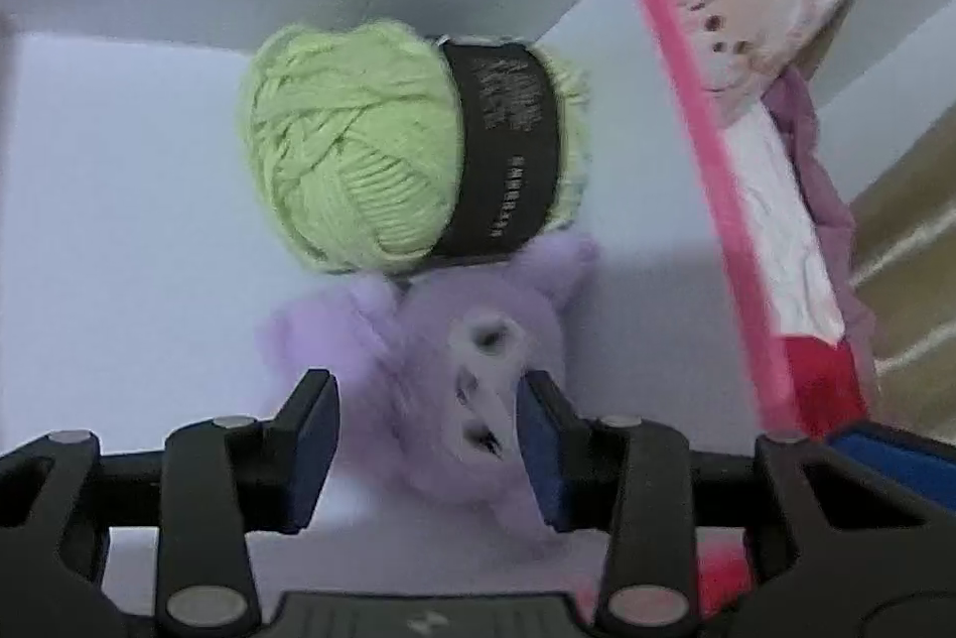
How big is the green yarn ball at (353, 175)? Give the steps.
Physical span ~ 7.9 cm
Edges: (344, 32), (359, 269)
Apparent span = sqrt((359 - 344)**2 + (269 - 32)**2) = 237 px
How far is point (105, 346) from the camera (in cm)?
21.4
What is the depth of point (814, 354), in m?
0.358
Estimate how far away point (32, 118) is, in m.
0.230
